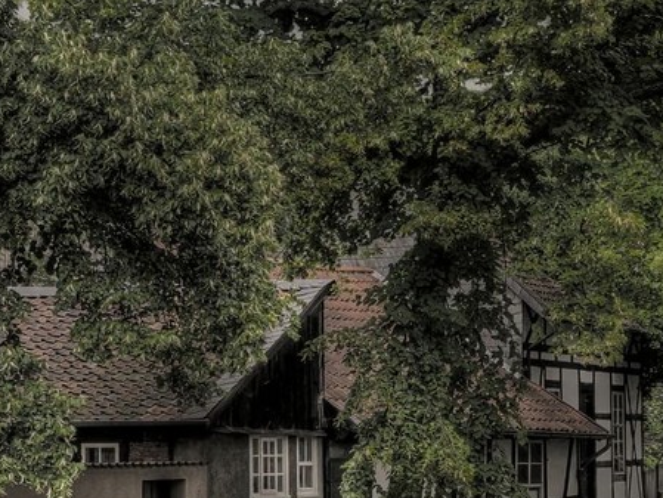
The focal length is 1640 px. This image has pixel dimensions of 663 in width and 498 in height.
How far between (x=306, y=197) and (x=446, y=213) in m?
1.60

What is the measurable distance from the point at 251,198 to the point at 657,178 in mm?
11622

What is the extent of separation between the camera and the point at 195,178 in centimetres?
1468

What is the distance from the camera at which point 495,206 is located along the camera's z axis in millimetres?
19619

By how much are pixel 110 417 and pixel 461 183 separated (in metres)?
5.89

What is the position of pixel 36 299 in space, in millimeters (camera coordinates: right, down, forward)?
(-4302, 727, 23696)

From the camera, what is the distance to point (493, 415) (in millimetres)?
19898

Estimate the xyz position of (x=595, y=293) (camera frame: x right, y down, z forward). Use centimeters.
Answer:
(316, 54, 1999)

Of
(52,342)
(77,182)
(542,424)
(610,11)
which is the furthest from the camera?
(542,424)

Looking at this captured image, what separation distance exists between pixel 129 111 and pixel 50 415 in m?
2.73

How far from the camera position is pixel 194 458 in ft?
75.6

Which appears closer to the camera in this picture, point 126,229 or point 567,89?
point 126,229

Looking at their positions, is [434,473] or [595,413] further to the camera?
[595,413]

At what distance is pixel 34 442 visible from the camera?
1391cm

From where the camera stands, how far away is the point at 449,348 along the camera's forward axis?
65.0 feet

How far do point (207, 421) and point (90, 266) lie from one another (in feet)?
25.5

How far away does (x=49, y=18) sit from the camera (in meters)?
15.2

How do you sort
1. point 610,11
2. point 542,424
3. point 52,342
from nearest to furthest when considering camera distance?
point 610,11
point 52,342
point 542,424

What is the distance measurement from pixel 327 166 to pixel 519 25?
8.68 feet

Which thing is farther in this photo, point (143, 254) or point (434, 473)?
point (434, 473)

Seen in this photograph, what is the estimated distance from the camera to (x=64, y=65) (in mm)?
13821

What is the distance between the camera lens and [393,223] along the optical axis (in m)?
19.9

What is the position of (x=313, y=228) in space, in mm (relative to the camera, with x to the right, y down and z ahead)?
(-217, -250, 19960)
